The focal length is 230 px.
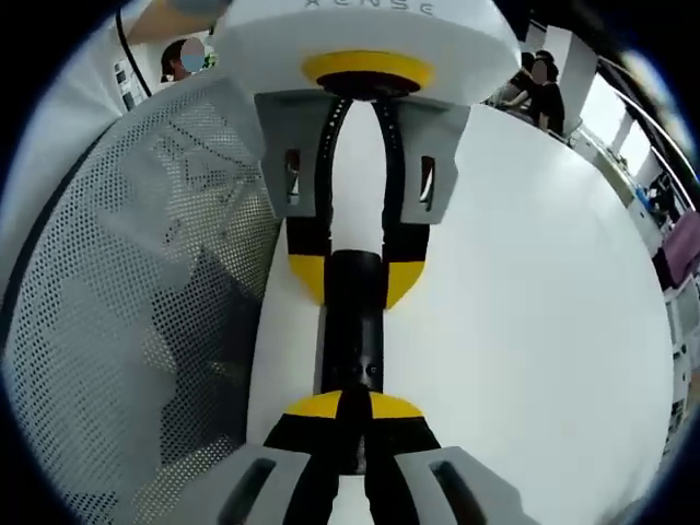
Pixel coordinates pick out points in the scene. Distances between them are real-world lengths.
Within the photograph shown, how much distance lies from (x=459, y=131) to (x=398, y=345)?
0.137 m

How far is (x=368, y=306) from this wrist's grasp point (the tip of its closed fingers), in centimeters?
4.8

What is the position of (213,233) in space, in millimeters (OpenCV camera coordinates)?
(-114, -39, 167)

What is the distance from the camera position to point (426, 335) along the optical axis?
0.525 ft

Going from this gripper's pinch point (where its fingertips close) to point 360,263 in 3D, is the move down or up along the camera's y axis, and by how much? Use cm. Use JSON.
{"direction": "up", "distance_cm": 6.8}

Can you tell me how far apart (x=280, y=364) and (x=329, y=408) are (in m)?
0.074

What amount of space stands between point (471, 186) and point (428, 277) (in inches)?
6.07

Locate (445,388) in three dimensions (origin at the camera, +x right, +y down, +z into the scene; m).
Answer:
(0.068, 0.078, 0.142)

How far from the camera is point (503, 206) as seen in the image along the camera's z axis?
229 millimetres

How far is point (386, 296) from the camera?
0.153 metres

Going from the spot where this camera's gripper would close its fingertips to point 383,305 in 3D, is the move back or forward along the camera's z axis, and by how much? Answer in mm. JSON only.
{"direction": "forward", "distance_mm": 35}

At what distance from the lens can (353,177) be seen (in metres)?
0.237

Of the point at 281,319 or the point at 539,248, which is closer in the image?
the point at 281,319

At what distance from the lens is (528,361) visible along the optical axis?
14.6 cm

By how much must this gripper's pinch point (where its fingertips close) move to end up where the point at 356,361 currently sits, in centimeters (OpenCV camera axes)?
(-0.8, -0.3, 1.4)

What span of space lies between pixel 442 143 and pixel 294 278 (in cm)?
14.1

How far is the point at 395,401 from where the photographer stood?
93mm

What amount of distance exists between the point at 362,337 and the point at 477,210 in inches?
7.46

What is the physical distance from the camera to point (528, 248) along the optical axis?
0.200 m

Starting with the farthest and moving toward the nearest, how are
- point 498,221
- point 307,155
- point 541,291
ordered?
point 498,221, point 541,291, point 307,155

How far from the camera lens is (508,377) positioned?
14.2cm

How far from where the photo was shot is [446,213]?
0.704ft

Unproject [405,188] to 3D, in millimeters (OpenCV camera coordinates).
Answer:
(26, -43, 102)

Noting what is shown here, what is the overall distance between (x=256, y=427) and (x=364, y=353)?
9.3 cm

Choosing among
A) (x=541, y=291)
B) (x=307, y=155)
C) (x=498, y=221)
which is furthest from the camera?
(x=498, y=221)

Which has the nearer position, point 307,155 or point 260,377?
point 307,155

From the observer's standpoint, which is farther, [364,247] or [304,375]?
[364,247]
